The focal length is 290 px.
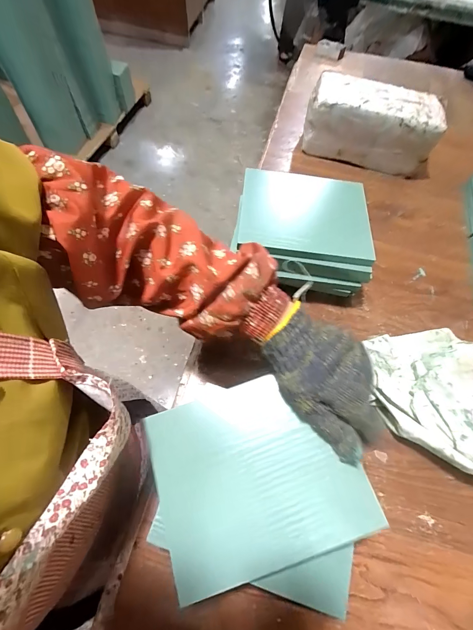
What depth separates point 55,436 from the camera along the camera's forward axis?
190 mm

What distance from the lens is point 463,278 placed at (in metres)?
0.460

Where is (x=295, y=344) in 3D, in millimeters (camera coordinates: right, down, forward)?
(50, 25, 247)

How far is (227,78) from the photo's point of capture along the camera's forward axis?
1856 mm

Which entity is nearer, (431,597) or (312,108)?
(431,597)

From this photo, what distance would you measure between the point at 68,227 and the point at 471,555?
1.578ft

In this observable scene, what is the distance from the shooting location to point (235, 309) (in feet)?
0.784

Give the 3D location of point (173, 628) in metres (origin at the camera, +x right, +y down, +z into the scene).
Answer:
(-0.055, 0.277, 0.258)

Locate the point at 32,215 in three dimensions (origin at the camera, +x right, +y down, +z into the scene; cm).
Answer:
(-13.0, -6.3, 18.6)

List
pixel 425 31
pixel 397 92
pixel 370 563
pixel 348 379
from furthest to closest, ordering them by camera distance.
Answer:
pixel 425 31, pixel 397 92, pixel 370 563, pixel 348 379

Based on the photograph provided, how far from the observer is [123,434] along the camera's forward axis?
223 millimetres

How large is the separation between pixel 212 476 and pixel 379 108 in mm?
575

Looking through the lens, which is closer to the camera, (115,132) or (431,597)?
(431,597)

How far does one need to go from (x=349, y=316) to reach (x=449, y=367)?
141mm

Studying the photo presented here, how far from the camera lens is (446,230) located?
50.3 cm

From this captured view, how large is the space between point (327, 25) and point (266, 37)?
4.436 feet

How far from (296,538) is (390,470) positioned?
0.527 ft

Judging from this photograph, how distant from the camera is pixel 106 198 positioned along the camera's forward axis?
234 millimetres

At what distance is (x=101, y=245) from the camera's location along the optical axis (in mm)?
235

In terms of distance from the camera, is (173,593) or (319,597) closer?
(319,597)

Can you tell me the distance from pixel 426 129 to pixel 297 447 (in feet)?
1.731

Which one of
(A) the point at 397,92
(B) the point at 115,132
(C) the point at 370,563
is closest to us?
(C) the point at 370,563

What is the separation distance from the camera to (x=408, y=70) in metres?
0.739
